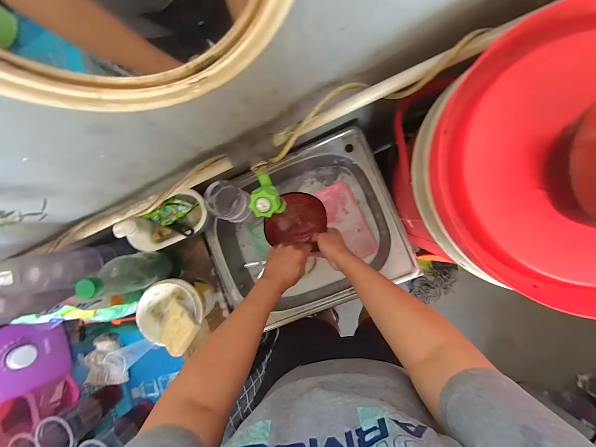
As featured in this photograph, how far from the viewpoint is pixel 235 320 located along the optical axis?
43.2cm

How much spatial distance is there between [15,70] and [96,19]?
1.170 feet

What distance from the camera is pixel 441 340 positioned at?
0.346m

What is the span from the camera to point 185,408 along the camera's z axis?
1.039 ft

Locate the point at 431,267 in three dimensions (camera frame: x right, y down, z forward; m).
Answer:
(0.649, 0.216, 1.230)

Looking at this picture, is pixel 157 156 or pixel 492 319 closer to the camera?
pixel 157 156

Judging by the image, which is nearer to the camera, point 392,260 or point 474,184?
point 474,184

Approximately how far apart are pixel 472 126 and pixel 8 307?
33.69 inches

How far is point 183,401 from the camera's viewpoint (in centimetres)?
32.5

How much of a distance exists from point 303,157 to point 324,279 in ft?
1.371

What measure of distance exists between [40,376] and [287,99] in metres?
0.920

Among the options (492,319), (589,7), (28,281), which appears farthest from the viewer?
(492,319)

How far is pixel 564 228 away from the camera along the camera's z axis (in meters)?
0.325

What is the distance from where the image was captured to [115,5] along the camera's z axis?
0.529 metres

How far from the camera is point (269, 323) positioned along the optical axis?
655 mm

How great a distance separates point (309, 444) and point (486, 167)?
1.315 ft

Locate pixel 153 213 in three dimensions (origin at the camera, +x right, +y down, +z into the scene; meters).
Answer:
(-0.334, -0.023, 0.583)

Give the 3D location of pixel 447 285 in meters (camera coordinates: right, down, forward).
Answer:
(0.747, 0.310, 1.264)

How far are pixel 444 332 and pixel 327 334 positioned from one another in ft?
1.814

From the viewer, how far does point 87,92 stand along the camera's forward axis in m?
0.227

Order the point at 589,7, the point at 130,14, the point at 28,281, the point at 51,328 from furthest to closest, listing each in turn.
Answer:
the point at 51,328 → the point at 130,14 → the point at 28,281 → the point at 589,7

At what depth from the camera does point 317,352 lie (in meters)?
0.808

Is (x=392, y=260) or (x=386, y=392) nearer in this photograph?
(x=386, y=392)
